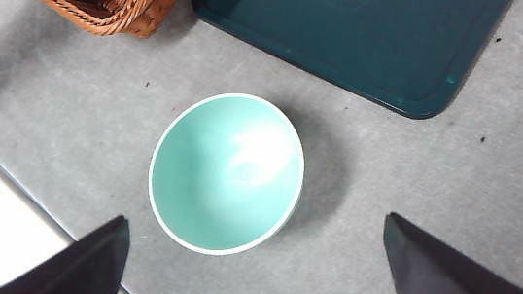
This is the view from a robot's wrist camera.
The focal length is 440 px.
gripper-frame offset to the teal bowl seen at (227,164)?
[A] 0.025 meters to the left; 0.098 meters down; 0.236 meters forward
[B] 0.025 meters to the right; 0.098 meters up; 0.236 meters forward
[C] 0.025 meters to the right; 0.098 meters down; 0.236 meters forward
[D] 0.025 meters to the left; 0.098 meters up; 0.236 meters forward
A
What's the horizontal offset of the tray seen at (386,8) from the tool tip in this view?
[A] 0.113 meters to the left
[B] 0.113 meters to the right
B
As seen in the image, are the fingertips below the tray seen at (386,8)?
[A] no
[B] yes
B
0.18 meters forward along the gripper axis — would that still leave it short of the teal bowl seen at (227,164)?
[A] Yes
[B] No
A
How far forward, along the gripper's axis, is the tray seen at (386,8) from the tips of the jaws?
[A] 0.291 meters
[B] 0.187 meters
A
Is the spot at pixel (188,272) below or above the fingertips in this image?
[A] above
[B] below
B
